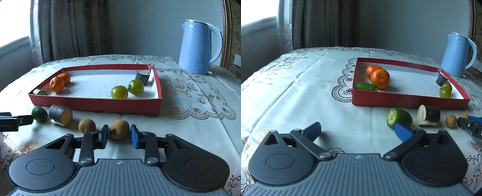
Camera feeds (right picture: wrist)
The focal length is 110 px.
Need depth of the cucumber chunk at pixel 399,119 from the camera. (Unit: inches) About 5.9in.
From the camera's point of view, is pixel 407,132 or pixel 400,90 farther away? Pixel 400,90.
Pixel 288,92 is how far from the camera, in inches? About 8.8in.
distance the cucumber chunk at pixel 399,119 and pixel 307,81
(Unit: inches) About 9.1in.
Need depth of pixel 390,96 from the camera. (Unit: inches) About 7.2in.
I need to know which of pixel 289,81 and pixel 381,150 is farther from the camera. Pixel 289,81.
What's the camera depth reading for pixel 307,81, in inches? About 10.4in.
Kindly provide the distance between pixel 400,90 and pixel 288,92. (Unit: inches) About 10.2in.
